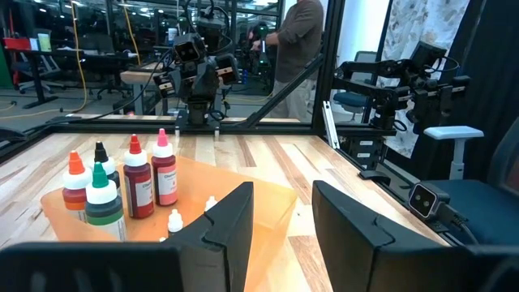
Measured along its longest side, the small bottle at x=163, y=159 is about 12.1 cm.
From where the picture was taken, the orange tray at x=206, y=181 is about 41.6 cm away.
The 3D distance between the orange tray at x=206, y=181 and the orange-red cap at x=76, y=169 comes to 17.5 cm.
